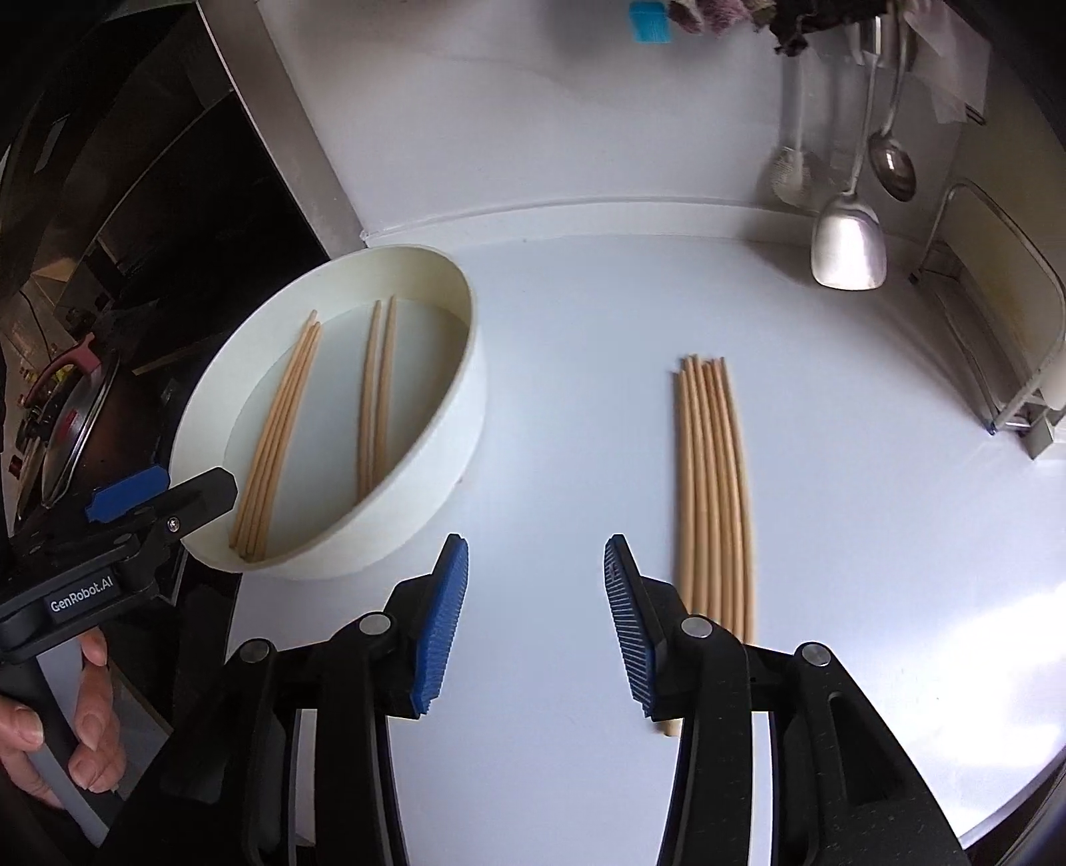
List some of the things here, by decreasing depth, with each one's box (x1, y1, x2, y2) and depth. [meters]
wooden chopstick: [373, 296, 397, 486], 0.283 m
wooden chopstick: [356, 300, 382, 502], 0.269 m
metal ladle: [811, 17, 887, 290], 0.261 m
wooden chopstick: [230, 310, 317, 548], 0.255 m
wooden chopstick: [253, 323, 322, 561], 0.250 m
wooden chopstick: [238, 323, 317, 560], 0.248 m
wooden chopstick: [710, 358, 746, 640], 0.197 m
blue plastic piece: [411, 535, 469, 714], 0.098 m
blue plastic piece: [604, 539, 655, 716], 0.078 m

